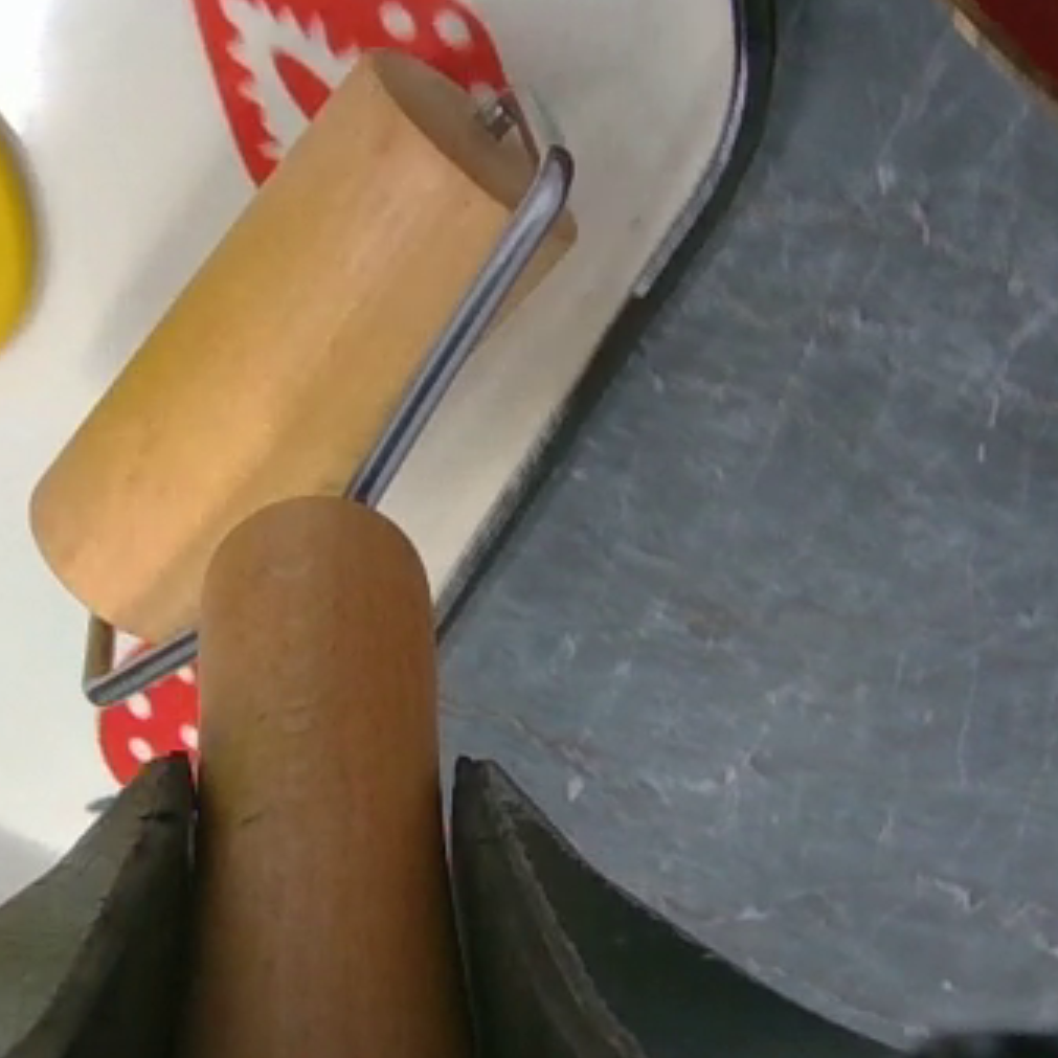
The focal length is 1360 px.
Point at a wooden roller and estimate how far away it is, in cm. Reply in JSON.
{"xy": [237, 422], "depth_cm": 20.2}
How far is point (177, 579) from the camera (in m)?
0.219
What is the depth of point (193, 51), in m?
0.227
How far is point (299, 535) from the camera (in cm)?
15.4
